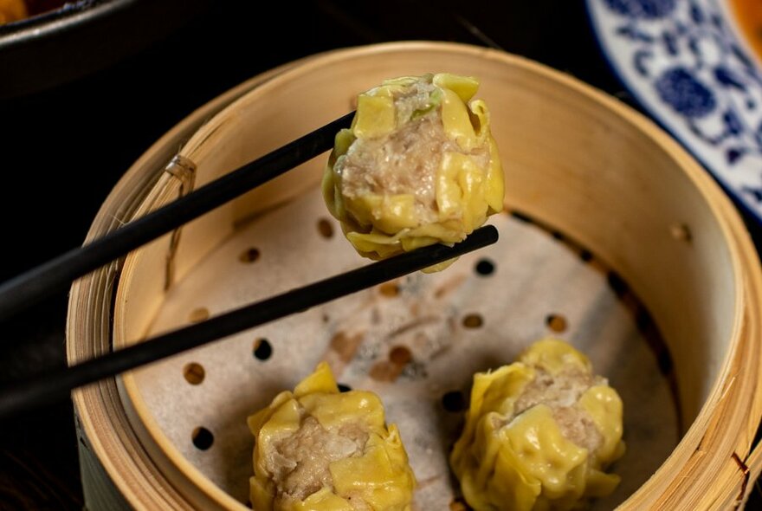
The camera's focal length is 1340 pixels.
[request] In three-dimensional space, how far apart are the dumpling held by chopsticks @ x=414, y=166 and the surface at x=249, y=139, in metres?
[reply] I get 0.088 m.
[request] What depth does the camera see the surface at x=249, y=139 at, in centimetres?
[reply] The camera is 35.8 cm from the surface at x=249, y=139.
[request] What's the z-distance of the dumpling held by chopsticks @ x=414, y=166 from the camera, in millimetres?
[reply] Depth: 282 mm.
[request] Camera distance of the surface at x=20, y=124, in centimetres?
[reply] Approximately 35.5 cm.
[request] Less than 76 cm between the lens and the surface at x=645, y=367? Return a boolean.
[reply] true
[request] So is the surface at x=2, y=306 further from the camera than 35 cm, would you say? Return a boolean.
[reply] false
